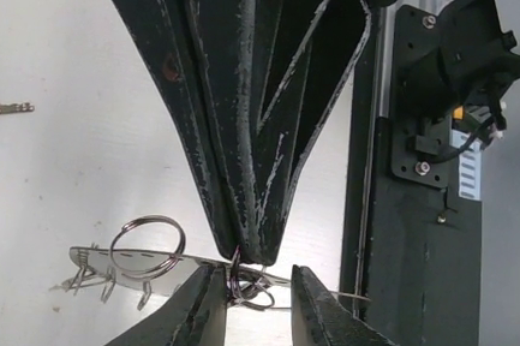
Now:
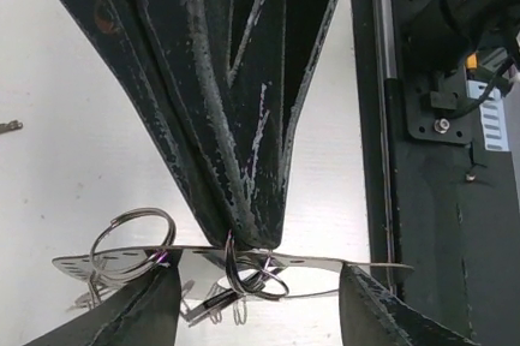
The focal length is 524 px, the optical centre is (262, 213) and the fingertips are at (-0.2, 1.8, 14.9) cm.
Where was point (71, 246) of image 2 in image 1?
[63, 230]
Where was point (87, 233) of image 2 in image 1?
[80, 220]
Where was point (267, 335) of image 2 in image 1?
[233, 339]
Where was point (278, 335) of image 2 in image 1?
[244, 340]
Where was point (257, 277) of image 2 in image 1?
[250, 289]
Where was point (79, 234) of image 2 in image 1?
[73, 219]
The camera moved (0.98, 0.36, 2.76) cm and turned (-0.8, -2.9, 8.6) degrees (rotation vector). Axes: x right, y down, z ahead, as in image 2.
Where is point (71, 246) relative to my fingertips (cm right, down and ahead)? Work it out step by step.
Same point in image 1: (63, 230)
Lens distortion: small
Without the rotation = (63, 230) rotated by (0.8, 2.9, -8.6) degrees = (97, 250)
Shift in x = 97 - 71 = 26 px
Pixels from centre = 97 - 262 = -165 px
Depth = (focal length * move right - pixels from centre * move ahead) / shift = (524 * 0.98 - (-165) * 2.76) / 26 = (513.52 - (-455.4)) / 26 = 968.92 / 26 = 37.3 cm
Right of the camera = (x - centre x) * depth / focal length = (71 - 262) * 37.3 / 524 = -13.6 cm
Down from the camera = (y - centre y) * depth / focal length = (246 - 213) * 37.3 / 524 = 2.3 cm
From the fingertips = (right, down, depth) - fingertips = (-13.6, 2.3, 37.3) - (-0.2, 1.8, 14.9) = (-13.4, 0.5, 22.4) cm
Is that point where the fingertips would close? no
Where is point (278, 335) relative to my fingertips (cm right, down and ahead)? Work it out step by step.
Same point in image 1: (244, 340)
Lens distortion: small
Without the rotation = (244, 340) rotated by (0.8, 2.9, -8.6) degrees = (289, 332)
Shift in x = 289 - 278 = 11 px
Pixels from centre = 289 - 262 = 27 px
Depth = (focal length * move right - pixels from centre * move ahead) / shift = (524 * 0.98 - 27 * 2.76) / 11 = (513.52 - 74.52) / 11 = 439 / 11 = 39.9 cm
Right of the camera = (x - centre x) * depth / focal length = (278 - 262) * 39.9 / 524 = 1.2 cm
Down from the camera = (y - centre y) * depth / focal length = (335 - 213) * 39.9 / 524 = 9.3 cm
From the fingertips = (right, down, depth) - fingertips = (1.2, 9.3, 39.9) - (-0.2, 1.8, 14.9) = (1.4, 7.5, 25.0) cm
Is that point where the fingertips would close? no
